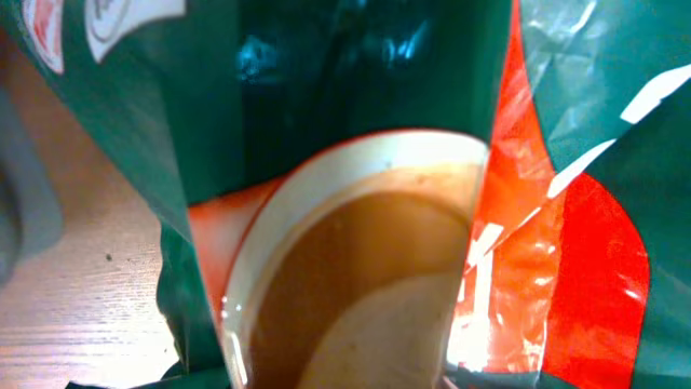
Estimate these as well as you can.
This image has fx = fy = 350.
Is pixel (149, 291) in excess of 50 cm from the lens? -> no
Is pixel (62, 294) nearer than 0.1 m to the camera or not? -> no
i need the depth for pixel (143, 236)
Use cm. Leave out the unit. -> 22.5
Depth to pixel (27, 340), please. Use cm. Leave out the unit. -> 27.5
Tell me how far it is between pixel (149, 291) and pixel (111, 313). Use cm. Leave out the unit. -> 4.1
